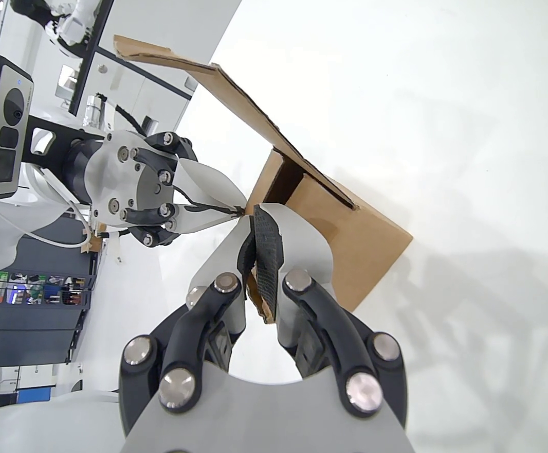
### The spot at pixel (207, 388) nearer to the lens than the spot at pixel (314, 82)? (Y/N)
Y

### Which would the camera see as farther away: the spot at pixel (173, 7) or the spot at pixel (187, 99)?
the spot at pixel (187, 99)

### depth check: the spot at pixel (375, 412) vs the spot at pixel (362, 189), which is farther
the spot at pixel (362, 189)

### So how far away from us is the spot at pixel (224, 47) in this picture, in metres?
0.480m

